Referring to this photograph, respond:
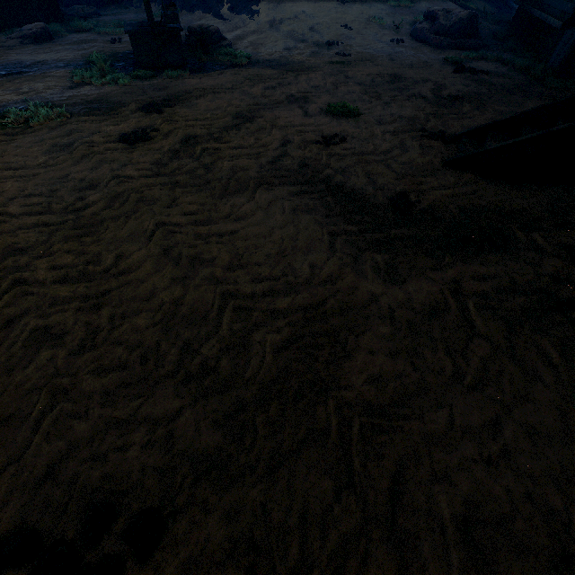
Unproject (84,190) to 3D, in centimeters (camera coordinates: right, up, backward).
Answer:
(-267, 127, -377)

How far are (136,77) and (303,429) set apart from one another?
9037 millimetres

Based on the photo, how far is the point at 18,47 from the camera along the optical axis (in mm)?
9508

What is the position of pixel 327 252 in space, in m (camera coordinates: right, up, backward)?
(0.42, 0.38, -3.04)

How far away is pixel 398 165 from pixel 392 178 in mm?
407

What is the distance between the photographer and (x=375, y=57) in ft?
31.3

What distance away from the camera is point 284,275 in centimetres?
282

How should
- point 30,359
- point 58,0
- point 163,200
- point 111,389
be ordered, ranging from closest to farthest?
point 111,389, point 30,359, point 163,200, point 58,0

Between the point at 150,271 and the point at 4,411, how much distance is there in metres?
1.44

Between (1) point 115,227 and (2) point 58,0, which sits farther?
(2) point 58,0

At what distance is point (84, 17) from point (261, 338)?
1878 cm

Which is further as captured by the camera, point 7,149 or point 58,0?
point 58,0

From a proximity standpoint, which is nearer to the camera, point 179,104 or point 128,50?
point 179,104

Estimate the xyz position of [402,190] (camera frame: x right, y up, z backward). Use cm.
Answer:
(155, 132, -389)

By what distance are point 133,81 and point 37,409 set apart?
26.2 ft

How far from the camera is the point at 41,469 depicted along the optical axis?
1723 mm

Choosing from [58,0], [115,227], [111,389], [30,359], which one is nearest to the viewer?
[111,389]

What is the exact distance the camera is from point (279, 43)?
10.6 m

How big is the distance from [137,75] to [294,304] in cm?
832

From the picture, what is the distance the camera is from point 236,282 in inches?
108

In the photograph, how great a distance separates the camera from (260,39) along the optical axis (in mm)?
10859

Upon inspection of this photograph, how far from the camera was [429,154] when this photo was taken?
461 cm

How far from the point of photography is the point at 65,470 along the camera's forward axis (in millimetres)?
1739
